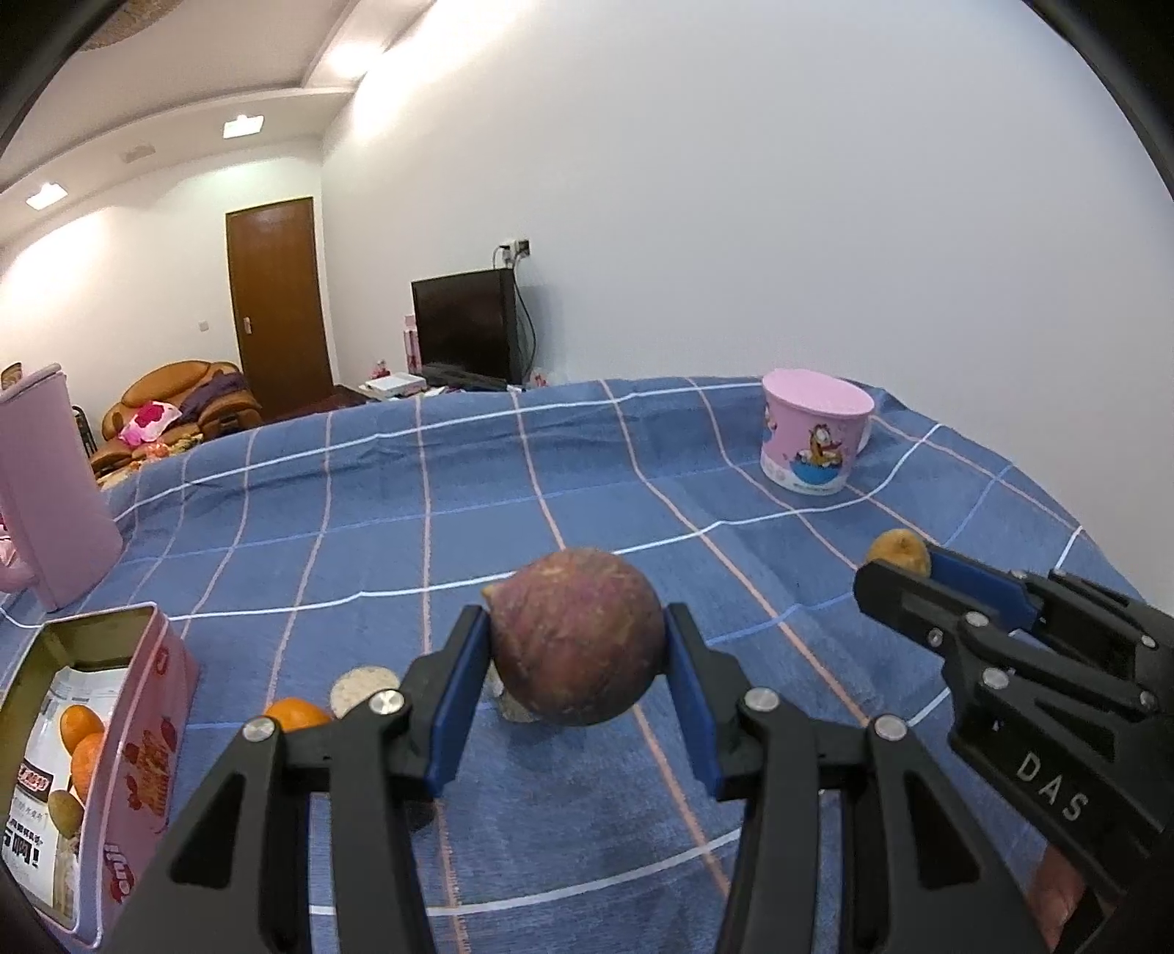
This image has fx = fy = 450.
Imagine a barrier running down the left edge of the frame. Which would be nearer to it sideways, the round purple-brown fruit near (577, 621) or the small brown fruit near (899, 548)?
Answer: the round purple-brown fruit
Is the pink cup near (817, 415)'s pixel column index in the image lower than the round purple-brown fruit near (577, 621)'s?
Answer: no
For a product photo, which of the round purple-brown fruit near (577, 621) or the pink cup near (817, 415) would fit in the smaller light tent?
Answer: the round purple-brown fruit
If this photo were flipped top to bottom, which half would the pink cup near (817, 415) appear in, right or left?
Answer: right
Sorting items by how far they are from the camera, closest first, does the pink cup near (817, 415) come after the round purple-brown fruit near (577, 621)?
Answer: yes
Is it a mistake to try to cover the pink cup near (817, 415) with a cloth cut exactly to the outline of the round purple-brown fruit near (577, 621)?
Answer: yes
